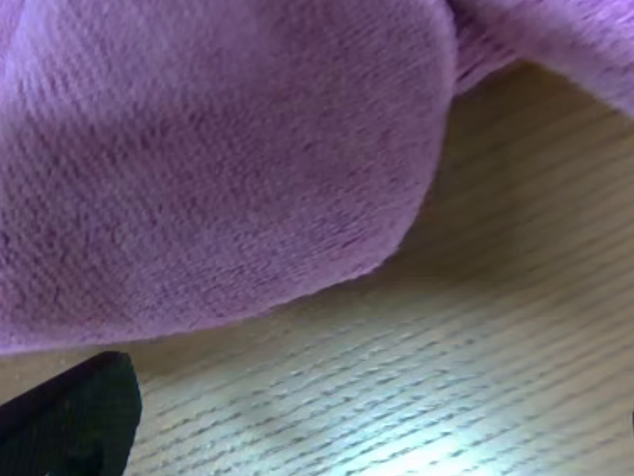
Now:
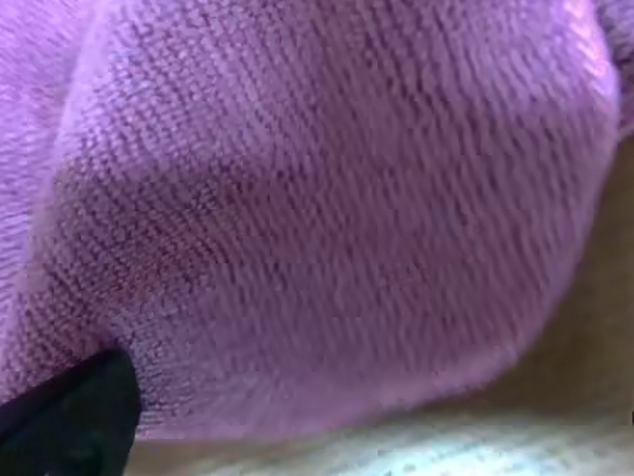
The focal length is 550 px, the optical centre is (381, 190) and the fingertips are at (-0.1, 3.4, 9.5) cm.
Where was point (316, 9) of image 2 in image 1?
out of view
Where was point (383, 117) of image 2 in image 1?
[276, 53]
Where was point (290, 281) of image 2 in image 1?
[208, 212]
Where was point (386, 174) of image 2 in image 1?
[282, 103]
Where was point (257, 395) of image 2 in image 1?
[188, 310]
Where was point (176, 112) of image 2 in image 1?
[98, 60]
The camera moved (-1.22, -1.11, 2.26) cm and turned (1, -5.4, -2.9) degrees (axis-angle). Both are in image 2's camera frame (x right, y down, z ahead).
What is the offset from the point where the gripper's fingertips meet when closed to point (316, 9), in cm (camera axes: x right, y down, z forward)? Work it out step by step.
Match in image 1: out of view, so can't triangulate
Depth by eye ≈ 8.1 cm
Right of the camera = (x − centre x) × depth ÷ focal length = (316 − 381) × 8.1 ÷ 550 = -1.0 cm
Down from the camera = (y − centre y) × depth ÷ focal length = (9 − 190) × 8.1 ÷ 550 = -2.7 cm
From the fingertips = (right, down, depth) − fingertips = (-1.0, -2.7, 8.1) − (-0.1, 3.4, 9.5) = (-0.9, -6.1, -1.4) cm
Between the fingers? no
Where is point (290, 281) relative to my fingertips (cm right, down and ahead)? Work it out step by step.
Match in image 1: (208, 212)
Lens distortion: small
With the camera's turn undone = (208, 212) rotated by (-1, 5.4, 2.9) degrees = (262, 214)
Parallax in y = 214 − 281 = -67 px
Pixels from centre = 214 − 190 = 24 px
Depth = (focal length × move down − pixels from centre × move ahead) ÷ parallax = (550 × (-1.11) − 24 × 2.26) ÷ (-67) = (-610.5 − 54.24) ÷ (-67) = -664.74 ÷ (-67) = 9.9 cm
Right of the camera = (x − centre x) × depth ÷ focal length = (290 − 381) × 9.9 ÷ 550 = -1.6 cm
Down from the camera = (y − centre y) × depth ÷ focal length = (281 − 190) × 9.9 ÷ 550 = 1.6 cm
From the fingertips = (right, down, depth) − fingertips = (-1.6, 1.6, 9.9) − (-0.1, 3.4, 9.5) = (-1.5, -1.8, 0.4) cm
Between the fingers? maybe
